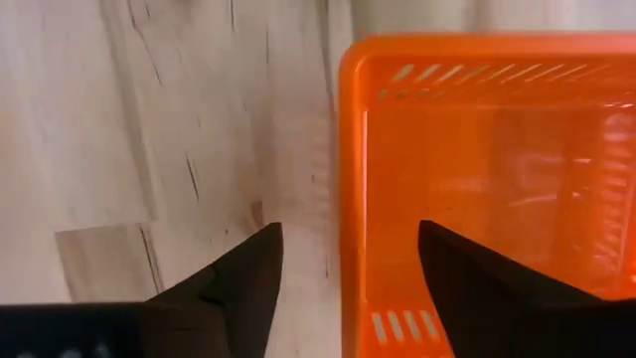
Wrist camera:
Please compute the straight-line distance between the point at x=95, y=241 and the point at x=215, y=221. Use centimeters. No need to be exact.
5 centimeters.
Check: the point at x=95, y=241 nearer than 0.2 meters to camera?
Yes.
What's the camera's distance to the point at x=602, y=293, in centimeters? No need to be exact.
15 centimeters.
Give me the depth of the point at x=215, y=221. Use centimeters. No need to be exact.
13 centimeters.
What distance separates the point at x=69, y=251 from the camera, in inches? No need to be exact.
5 inches.
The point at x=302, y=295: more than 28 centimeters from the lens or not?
No.
